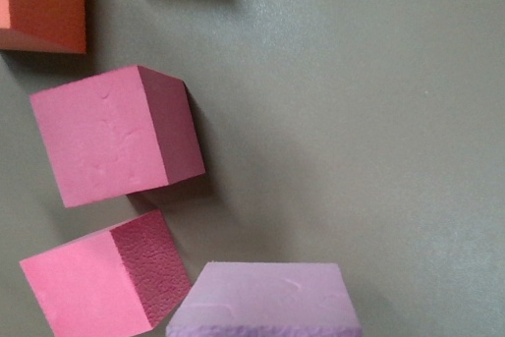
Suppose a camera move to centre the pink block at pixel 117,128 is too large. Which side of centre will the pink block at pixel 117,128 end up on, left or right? Right.
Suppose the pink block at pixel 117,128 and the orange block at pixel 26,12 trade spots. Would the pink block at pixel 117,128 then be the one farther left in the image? Yes.
